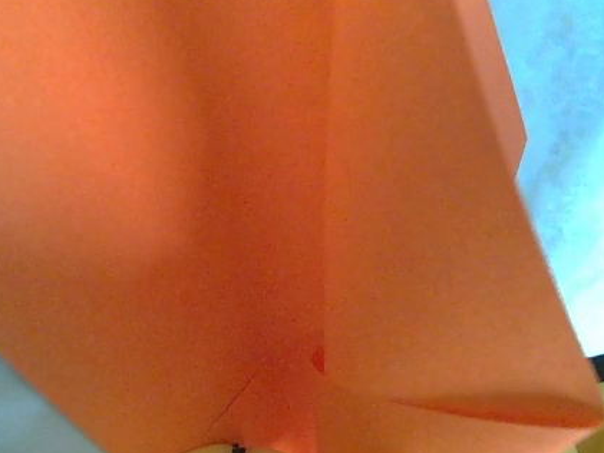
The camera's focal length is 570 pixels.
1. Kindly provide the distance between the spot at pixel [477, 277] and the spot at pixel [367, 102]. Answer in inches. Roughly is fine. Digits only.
1
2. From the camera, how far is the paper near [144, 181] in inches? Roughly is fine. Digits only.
3
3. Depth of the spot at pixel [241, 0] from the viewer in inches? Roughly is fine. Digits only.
3
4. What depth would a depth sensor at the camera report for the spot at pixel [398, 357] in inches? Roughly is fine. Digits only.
3
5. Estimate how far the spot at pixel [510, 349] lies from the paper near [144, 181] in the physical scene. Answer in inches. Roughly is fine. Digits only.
2
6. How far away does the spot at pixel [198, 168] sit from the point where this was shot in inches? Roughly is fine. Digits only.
3
